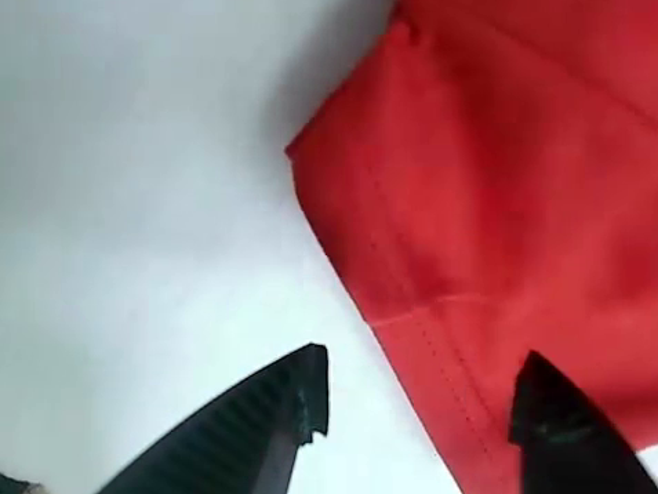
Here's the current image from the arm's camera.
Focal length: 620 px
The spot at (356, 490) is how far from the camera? From where the picture was taken, the spot at (356, 490) is about 172 millimeters away.
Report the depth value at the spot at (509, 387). The spot at (509, 387) sits 151 millimeters from the camera.
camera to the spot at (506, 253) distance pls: The depth at the spot at (506, 253) is 136 millimeters.
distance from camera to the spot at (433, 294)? From the viewpoint of this photo, the spot at (433, 294) is 139 millimeters away.
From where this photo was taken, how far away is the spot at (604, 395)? The spot at (604, 395) is at a depth of 153 millimeters.
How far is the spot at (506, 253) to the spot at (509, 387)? Taking depth into account, the spot at (506, 253) and the spot at (509, 387) are 37 millimeters apart.
